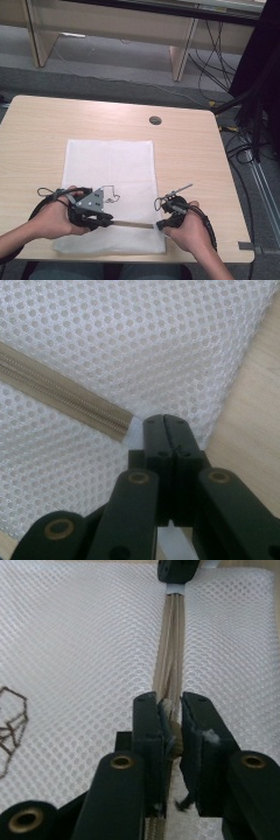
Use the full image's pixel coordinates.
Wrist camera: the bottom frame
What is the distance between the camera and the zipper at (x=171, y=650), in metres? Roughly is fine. 0.18
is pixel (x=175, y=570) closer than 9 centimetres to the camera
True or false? false
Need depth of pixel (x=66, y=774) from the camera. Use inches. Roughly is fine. 6
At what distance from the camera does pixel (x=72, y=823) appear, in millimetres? 66
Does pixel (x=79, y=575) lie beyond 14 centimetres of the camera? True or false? true
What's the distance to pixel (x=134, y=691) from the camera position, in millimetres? 170
